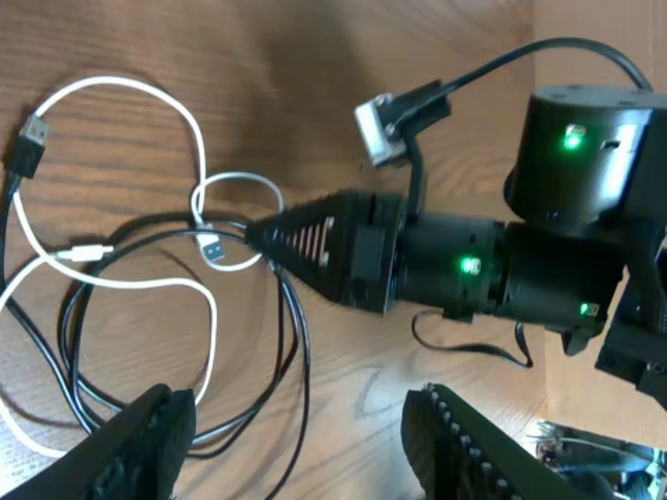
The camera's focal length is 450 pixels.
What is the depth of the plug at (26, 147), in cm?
25.9
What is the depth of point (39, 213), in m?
0.26
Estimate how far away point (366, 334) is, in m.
0.48
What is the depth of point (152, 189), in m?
0.31
